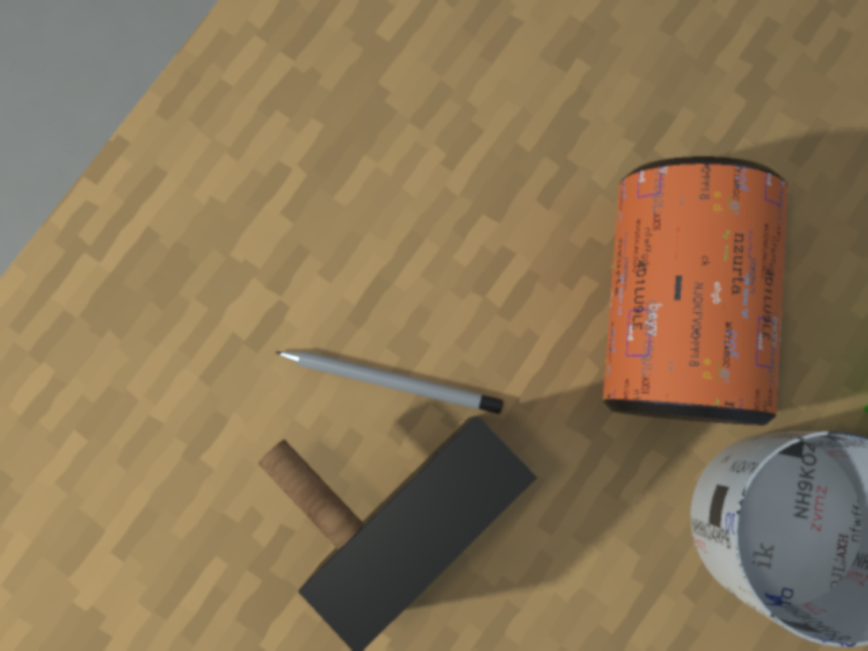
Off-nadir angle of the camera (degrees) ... 6
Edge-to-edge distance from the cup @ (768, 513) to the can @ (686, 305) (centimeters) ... 0.7
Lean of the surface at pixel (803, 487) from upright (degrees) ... 90
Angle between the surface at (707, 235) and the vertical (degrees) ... 78
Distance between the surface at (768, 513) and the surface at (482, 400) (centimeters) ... 14.8
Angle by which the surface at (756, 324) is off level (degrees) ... 26
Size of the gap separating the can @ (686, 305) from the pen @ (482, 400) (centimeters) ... 4.8
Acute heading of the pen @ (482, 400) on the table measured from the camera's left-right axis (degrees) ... 14
